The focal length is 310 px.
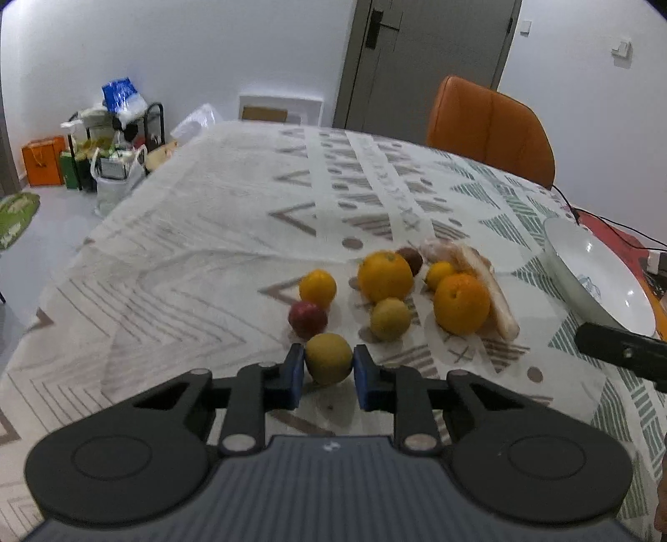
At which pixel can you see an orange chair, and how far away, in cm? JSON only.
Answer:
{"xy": [492, 129], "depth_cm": 73.3}

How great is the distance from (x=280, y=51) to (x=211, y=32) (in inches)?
15.73

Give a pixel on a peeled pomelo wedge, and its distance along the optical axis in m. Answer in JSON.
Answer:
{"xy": [499, 299], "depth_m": 0.202}

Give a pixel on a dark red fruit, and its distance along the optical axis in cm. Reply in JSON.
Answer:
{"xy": [307, 319], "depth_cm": 17.8}

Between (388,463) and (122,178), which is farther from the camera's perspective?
(122,178)

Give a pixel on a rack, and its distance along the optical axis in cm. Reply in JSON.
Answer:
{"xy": [159, 124], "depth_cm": 143.8}

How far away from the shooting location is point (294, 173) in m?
0.339

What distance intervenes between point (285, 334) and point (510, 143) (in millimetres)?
902

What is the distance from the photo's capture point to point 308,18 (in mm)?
1149

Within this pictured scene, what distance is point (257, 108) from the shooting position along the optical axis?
1445mm

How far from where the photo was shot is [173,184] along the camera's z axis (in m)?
0.287

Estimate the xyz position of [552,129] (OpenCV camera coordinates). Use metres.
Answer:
(0.990, -0.667, 1.001)

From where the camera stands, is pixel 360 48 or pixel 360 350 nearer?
pixel 360 350

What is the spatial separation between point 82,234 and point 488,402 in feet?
5.826

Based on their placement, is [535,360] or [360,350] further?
[535,360]

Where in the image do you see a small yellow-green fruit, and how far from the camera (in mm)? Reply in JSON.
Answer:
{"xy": [328, 357], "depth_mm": 141}

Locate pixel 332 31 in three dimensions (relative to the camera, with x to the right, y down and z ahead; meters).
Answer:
(0.009, -1.251, 1.208)

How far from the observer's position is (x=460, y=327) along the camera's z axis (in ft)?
0.653

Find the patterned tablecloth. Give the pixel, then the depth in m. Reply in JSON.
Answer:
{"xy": [209, 259], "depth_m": 0.219}

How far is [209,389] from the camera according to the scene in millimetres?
86

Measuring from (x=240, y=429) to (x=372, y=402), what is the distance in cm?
4.9

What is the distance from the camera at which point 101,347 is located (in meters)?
0.148

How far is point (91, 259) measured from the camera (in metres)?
0.194
